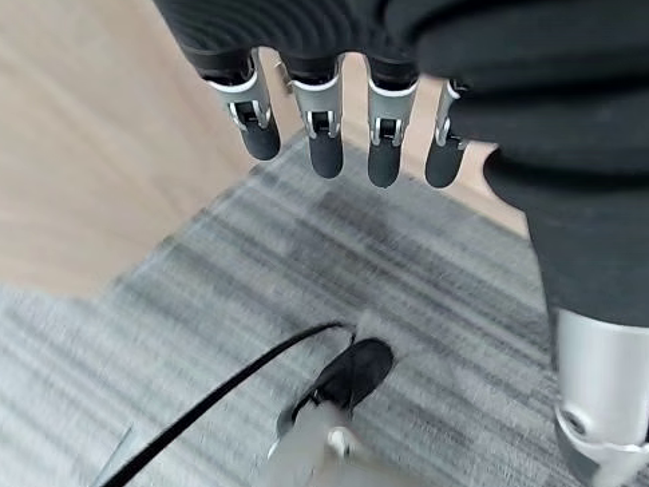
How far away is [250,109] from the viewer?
0.158 m

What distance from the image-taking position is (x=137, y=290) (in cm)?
65.5

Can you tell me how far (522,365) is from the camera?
1.820 ft

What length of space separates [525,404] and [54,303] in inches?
27.85

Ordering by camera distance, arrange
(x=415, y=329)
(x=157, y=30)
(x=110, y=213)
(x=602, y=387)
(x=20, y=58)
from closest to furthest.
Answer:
(x=602, y=387), (x=20, y=58), (x=157, y=30), (x=110, y=213), (x=415, y=329)

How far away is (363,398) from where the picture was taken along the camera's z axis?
0.553 m

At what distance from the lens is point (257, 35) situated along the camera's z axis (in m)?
0.086

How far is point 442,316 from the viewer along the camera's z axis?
587 millimetres

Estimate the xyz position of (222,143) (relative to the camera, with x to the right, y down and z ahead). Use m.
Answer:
(-0.127, -0.125, 0.553)

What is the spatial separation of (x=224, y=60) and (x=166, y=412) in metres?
0.599

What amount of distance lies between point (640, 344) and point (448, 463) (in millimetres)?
567

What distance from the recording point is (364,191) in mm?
652

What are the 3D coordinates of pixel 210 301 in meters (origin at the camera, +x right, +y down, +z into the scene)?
(-0.169, 0.088, 0.636)

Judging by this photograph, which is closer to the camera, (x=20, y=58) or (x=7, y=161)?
(x=20, y=58)

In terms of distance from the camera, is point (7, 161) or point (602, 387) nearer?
point (602, 387)

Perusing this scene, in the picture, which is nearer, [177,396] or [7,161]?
[7,161]

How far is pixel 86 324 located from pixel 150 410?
0.542 ft

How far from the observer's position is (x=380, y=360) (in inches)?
22.21

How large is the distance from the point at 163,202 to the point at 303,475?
39.4 cm

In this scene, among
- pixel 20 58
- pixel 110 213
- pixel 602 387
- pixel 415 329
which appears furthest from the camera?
pixel 415 329

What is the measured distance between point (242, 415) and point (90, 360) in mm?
245

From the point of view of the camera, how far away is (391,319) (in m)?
0.596

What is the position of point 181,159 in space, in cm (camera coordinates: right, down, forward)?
(-16.9, -9.9, 52.4)
